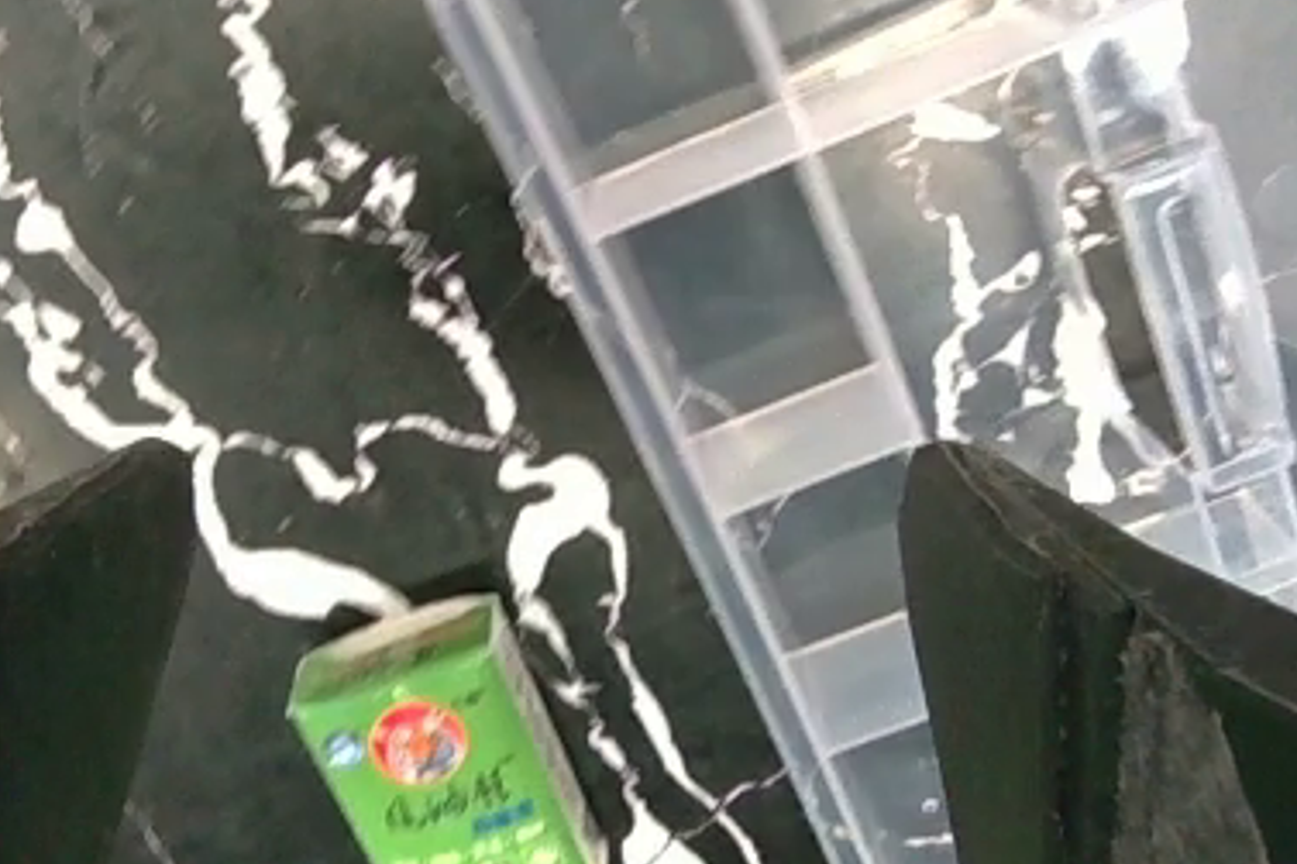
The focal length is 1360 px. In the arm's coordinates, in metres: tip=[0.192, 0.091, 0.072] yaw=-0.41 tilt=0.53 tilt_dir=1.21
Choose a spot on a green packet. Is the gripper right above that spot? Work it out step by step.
Green packet: at (421, 714)
Spot straight below the gripper: (564, 287)
Error right in the picture: about -0.021 m
Error up in the picture: about -0.065 m
Picture right, in the arm's axes = (cos(yaw), sin(yaw)) = (cos(-0.41), sin(-0.41)) = (0.917, -0.399)
Picture up, in the arm's axes = (-sin(yaw), cos(yaw)) = (0.399, 0.917)
Move = error right * picture right + error up * picture up = -0.021 * (0.917, -0.399) + (-0.065) * (0.399, 0.917) = (-0.045, -0.051) m
New position = tip + move = (0.192, 0.091) + (-0.045, -0.051) = (0.147, 0.040) m
Distance to move = sqrt((-0.045)^2 + (-0.051)^2) = 0.068 m
Lined up (within 0.02 m)? 0.068 >= 0.02, so no
